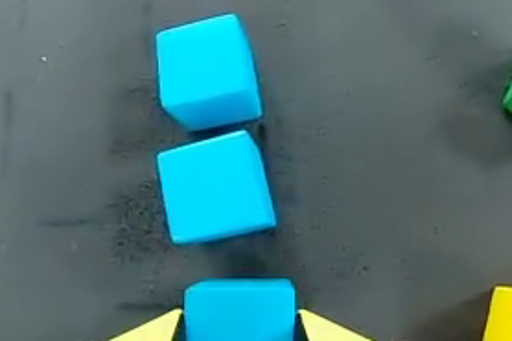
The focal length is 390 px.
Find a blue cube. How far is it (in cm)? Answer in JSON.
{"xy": [203, 58], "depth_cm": 12.6}
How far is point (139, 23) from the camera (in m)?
0.171
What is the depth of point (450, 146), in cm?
13.3
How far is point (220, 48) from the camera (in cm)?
12.5
